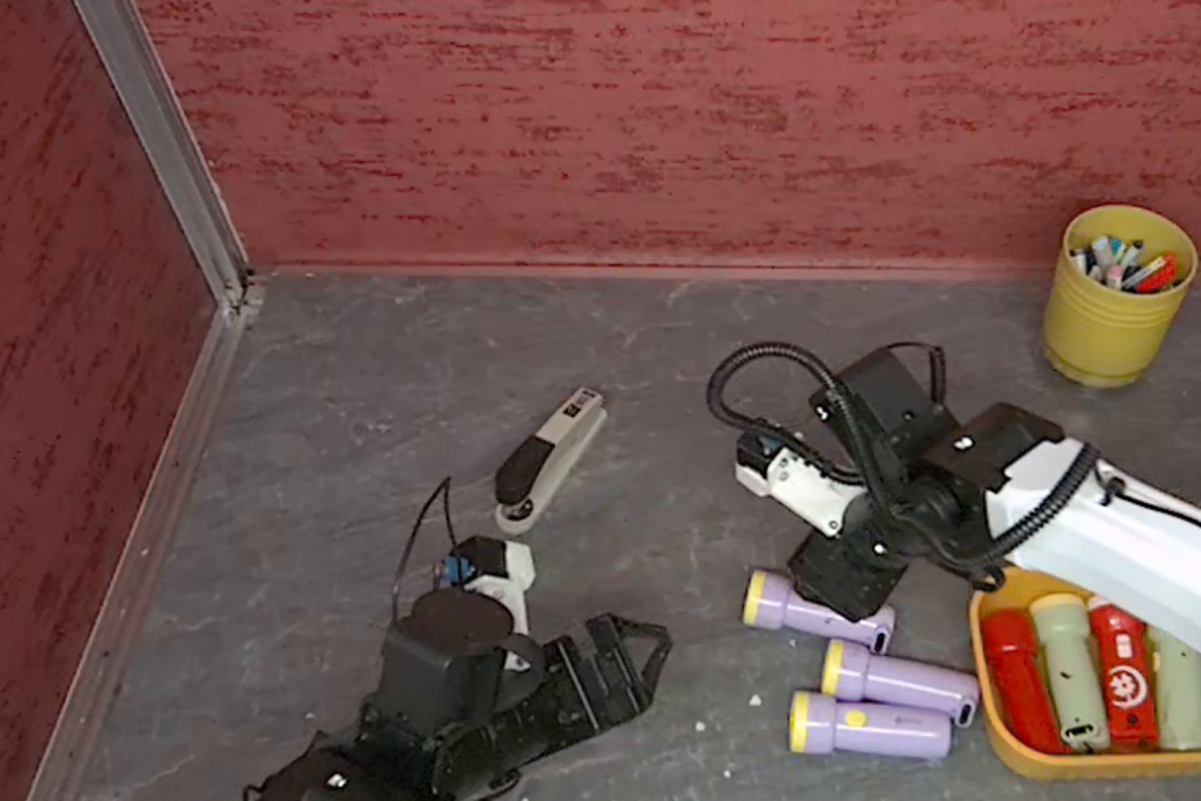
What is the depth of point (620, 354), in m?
1.171
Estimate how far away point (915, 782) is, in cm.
89.8
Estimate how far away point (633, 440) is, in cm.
110.2
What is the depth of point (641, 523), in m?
1.050
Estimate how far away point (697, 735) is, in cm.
91.6
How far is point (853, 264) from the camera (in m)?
1.264
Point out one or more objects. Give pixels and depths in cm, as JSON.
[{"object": "grey white stapler", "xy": [573, 428], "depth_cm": 106.7}, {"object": "yellow-green pen cup", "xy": [1118, 284], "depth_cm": 105.0}]
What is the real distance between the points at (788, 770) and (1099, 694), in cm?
24.8
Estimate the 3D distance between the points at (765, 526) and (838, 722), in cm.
21.0
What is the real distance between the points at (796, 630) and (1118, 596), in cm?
40.9
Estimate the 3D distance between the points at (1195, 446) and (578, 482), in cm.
57.5
